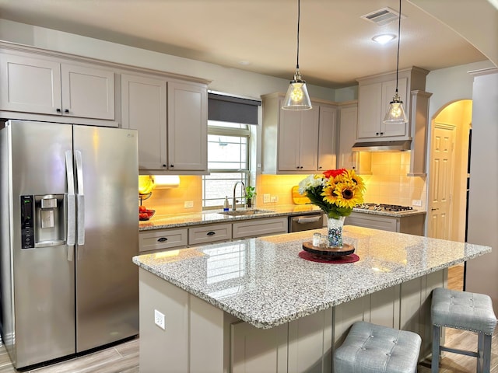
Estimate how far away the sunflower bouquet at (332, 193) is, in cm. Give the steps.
Opposite edges: (298, 191), (365, 191)
Physical size ≈ 38.9 cm
Size in pixels = 365 − 298 = 67 px
Focal length ≈ 370 px
Depth = focal length × physical size ÷ size in pixels = 370 × 38.9 ÷ 67 = 214.8 cm
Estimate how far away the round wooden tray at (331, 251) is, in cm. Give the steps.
Opposite edges: (302, 248), (354, 251)
Physical size ≈ 31.5 cm
Size in pixels = √((354 − 302)² + (251 − 248)²) = 52 px
Depth = focal length × physical size ÷ size in pixels = 370 × 31.5 ÷ 52 = 224.1 cm
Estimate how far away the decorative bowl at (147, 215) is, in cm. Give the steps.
Opposite edges: (138, 217), (154, 213)
Physical size ≈ 15.9 cm
Size in pixels = √((154 − 138)² + (217 − 213)²) = 16 px
Depth = focal length × physical size ÷ size in pixels = 370 × 15.9 ÷ 16 = 367.7 cm
